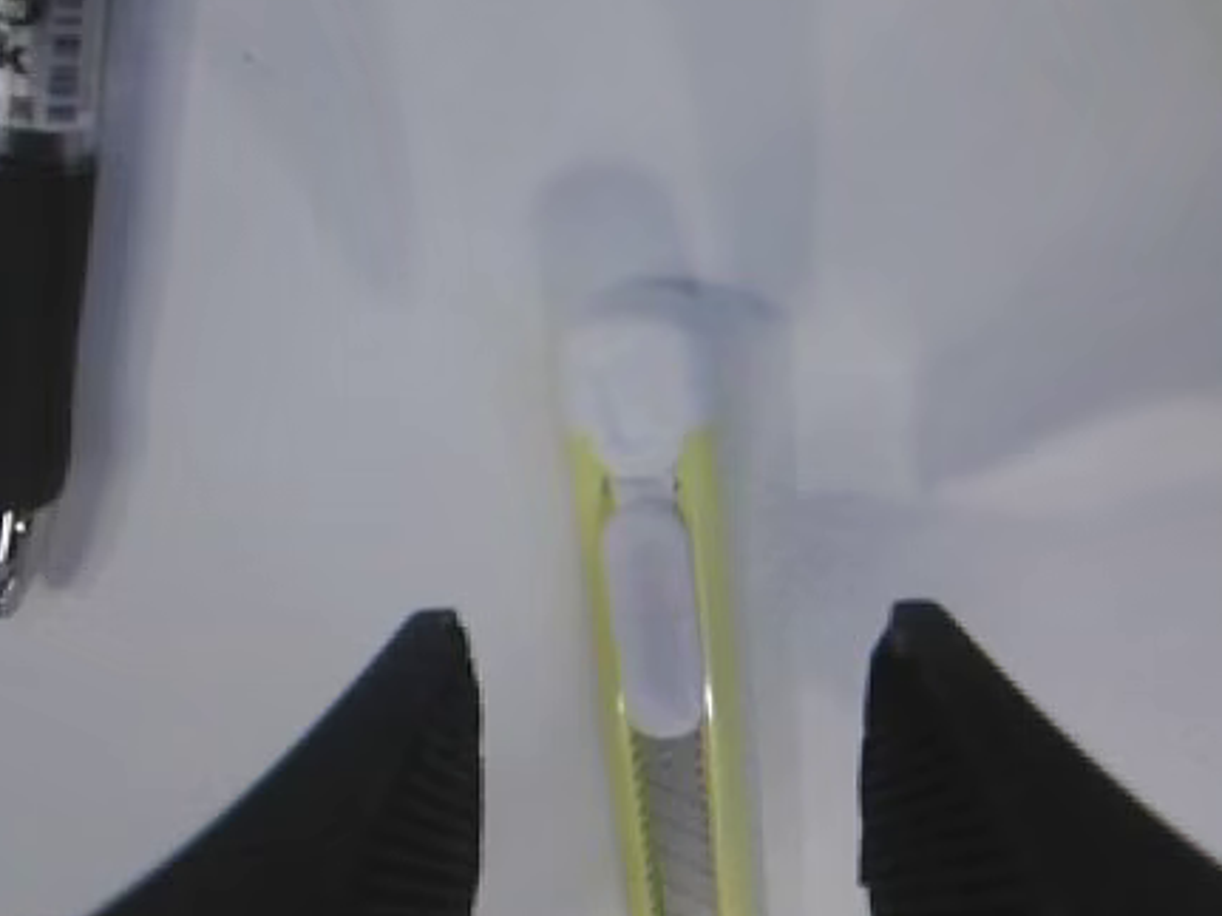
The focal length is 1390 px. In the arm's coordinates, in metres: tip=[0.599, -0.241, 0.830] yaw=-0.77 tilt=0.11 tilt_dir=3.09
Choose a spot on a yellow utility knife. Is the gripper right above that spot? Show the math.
Yellow utility knife: at (636, 367)
Where the gripper would land: (677, 510)
Gap right in the image: about -0.003 m
Gap up in the image: about 0.015 m
Image right, in the arm's axes = (cos(yaw), sin(yaw)) = (cos(-0.77), sin(-0.77)) = (0.718, -0.696)
Image up, in the arm's axes = (-sin(yaw), cos(yaw)) = (0.696, 0.718)
Move = gap right * image right + gap up * image up = -0.003 * (0.718, -0.696) + 0.015 * (0.696, 0.718) = (0.008, 0.013) m
Goal = tip + move = (0.599, -0.241) + (0.008, 0.013) = (0.607, -0.228) m
Length of the move = sqrt(0.008^2 + 0.013^2) = 0.015 m
Lined up (within 0.02 m)? 0.015 < 0.02, so yes
